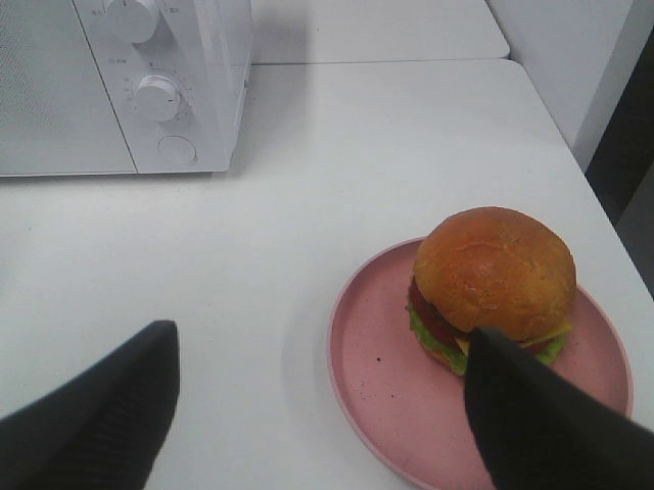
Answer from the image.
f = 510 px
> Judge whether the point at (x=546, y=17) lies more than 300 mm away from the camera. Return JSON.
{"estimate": true}
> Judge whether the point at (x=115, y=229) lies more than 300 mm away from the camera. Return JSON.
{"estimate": true}
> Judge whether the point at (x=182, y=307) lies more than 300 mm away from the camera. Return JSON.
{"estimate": true}
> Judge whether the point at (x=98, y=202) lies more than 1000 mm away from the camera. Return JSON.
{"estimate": false}
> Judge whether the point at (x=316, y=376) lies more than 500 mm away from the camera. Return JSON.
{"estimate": false}
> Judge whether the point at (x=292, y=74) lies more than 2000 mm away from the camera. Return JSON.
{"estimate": false}
